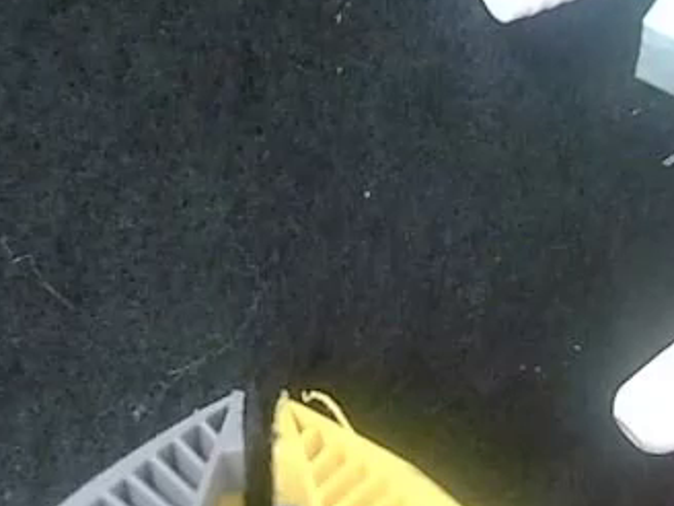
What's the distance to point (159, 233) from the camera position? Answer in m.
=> Roughly 0.156 metres from the viewpoint.
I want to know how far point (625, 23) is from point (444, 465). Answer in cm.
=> Approximately 7.8 centimetres.
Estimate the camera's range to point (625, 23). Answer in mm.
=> The camera is 152 millimetres from point (625, 23).
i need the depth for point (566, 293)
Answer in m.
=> I'd estimate 0.144 metres.
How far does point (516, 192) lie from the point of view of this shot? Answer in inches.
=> 5.9 inches.
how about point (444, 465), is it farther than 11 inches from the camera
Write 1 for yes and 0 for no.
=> 0
